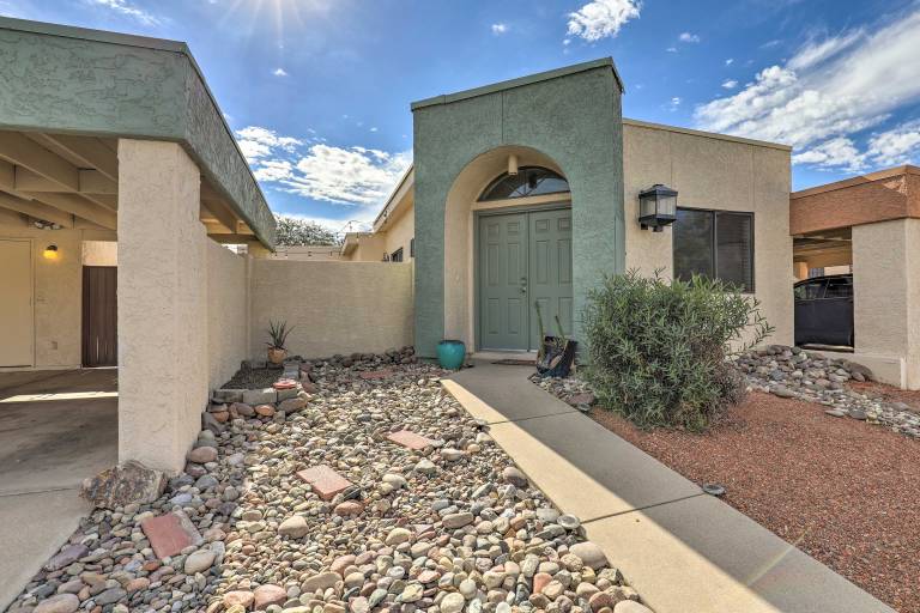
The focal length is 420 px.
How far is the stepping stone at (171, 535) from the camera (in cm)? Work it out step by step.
Edge pixels: (149, 542), (192, 522)
True span ≈ 25.9 cm
Span in pixels = √((192 - 149)² + (542 - 522)²) = 47 px
Depth = focal length · true span / span in pixels = 420 · 25.9 / 47 = 231.4 cm
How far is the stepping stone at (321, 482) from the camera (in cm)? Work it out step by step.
Edge pixels: (300, 470), (333, 498)
True span ≈ 29.1 cm
Span in pixels = √((333 - 300)² + (498 - 470)²) = 43 px
Depth = focal length · true span / span in pixels = 420 · 29.1 / 43 = 284.2 cm
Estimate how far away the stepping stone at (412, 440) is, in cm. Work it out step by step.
Edge pixels: (390, 433), (433, 447)
True span ≈ 37.1 cm
Span in pixels = √((433 - 390)² + (447 - 433)²) = 45 px
Depth = focal length · true span / span in pixels = 420 · 37.1 / 45 = 346.3 cm
